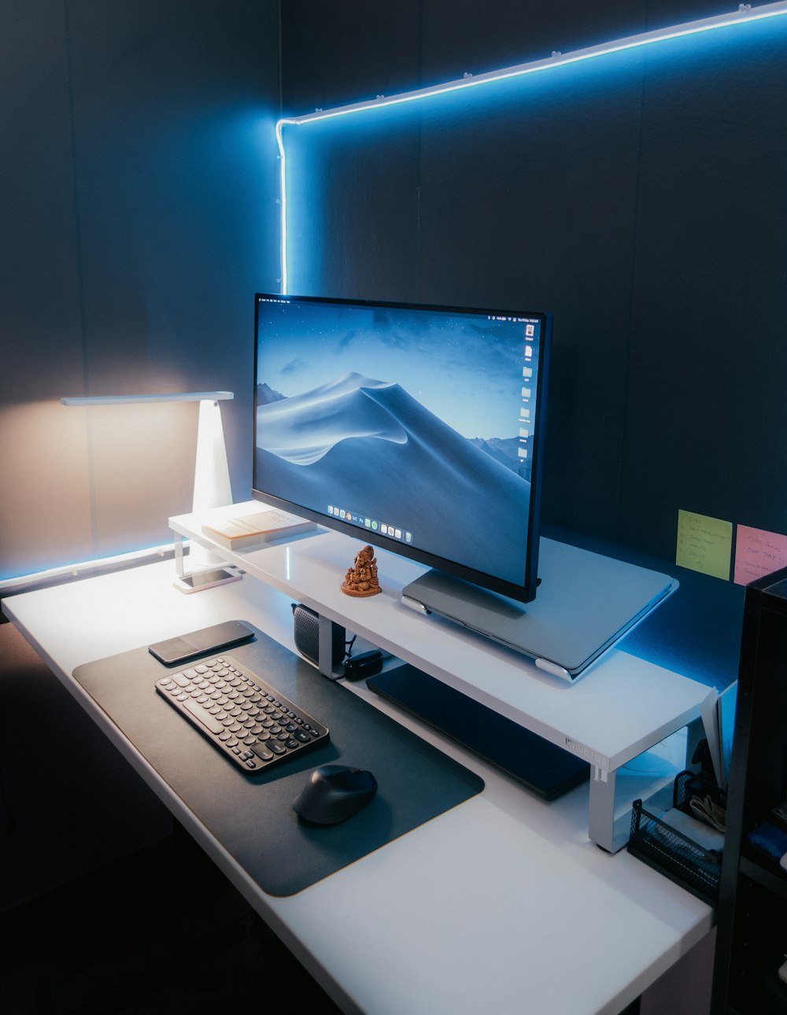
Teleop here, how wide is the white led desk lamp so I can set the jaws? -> 0.29 metres
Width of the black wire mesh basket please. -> It's about 0.13 metres across.
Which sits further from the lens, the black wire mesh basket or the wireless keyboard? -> My answer is the wireless keyboard.
